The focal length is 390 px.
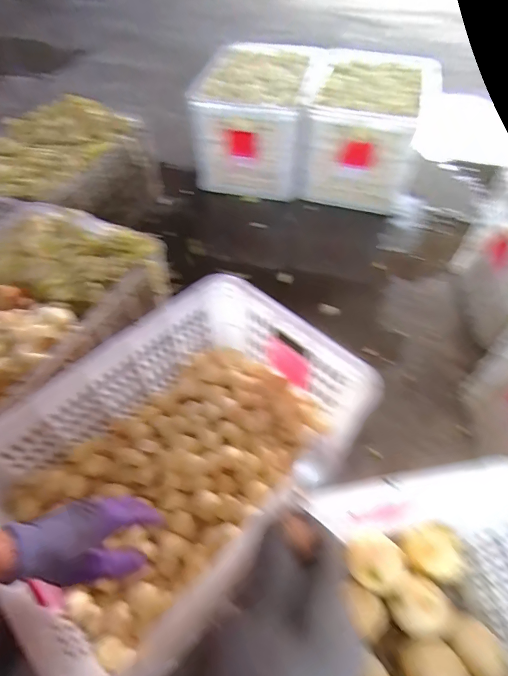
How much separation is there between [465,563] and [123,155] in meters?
1.215

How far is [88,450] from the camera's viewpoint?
2.156 ft

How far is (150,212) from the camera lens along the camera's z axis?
1.246 m

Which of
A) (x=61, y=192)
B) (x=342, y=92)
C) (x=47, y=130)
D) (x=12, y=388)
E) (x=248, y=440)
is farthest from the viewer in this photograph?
(x=342, y=92)

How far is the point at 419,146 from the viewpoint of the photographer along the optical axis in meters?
1.386

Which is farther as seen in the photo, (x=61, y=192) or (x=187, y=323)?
(x=61, y=192)

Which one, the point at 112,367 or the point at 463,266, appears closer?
the point at 112,367

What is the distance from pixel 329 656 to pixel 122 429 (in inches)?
22.93

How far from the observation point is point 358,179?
1.244 meters

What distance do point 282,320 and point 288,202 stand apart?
31.70 inches

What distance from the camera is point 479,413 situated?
0.823m

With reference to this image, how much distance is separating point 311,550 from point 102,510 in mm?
305

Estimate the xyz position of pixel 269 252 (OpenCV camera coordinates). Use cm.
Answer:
(5.6, -30.0, 137.1)

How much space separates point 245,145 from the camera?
1.255 metres

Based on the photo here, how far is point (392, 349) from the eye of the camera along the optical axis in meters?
1.027

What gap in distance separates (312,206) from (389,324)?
1.719 ft

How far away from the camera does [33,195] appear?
0.950 m

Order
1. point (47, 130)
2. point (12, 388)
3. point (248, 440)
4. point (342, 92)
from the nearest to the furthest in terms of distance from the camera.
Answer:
1. point (12, 388)
2. point (248, 440)
3. point (47, 130)
4. point (342, 92)

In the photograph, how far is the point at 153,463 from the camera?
63.2 cm

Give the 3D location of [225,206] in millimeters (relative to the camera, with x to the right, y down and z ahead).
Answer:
(-100, -459, 1364)

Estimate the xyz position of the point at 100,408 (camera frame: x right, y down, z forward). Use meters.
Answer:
(-0.261, 0.120, 0.660)

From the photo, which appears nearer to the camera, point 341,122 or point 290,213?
point 341,122

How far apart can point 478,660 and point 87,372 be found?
0.717m
